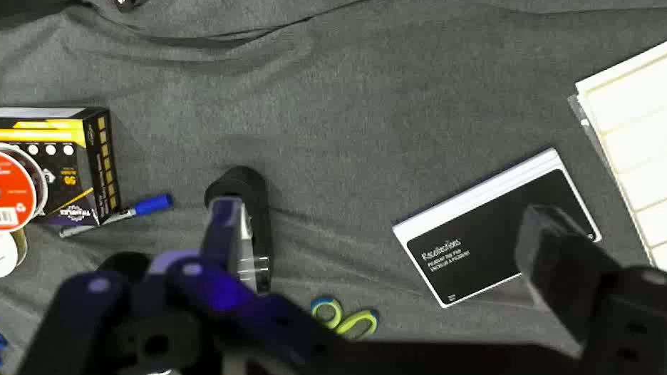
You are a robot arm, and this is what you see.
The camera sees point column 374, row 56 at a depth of 57.7 centimeters.
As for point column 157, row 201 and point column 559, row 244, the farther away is point column 157, row 201.
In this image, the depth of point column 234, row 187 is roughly 56.9 centimeters.
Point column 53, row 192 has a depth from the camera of 59.9 centimeters.
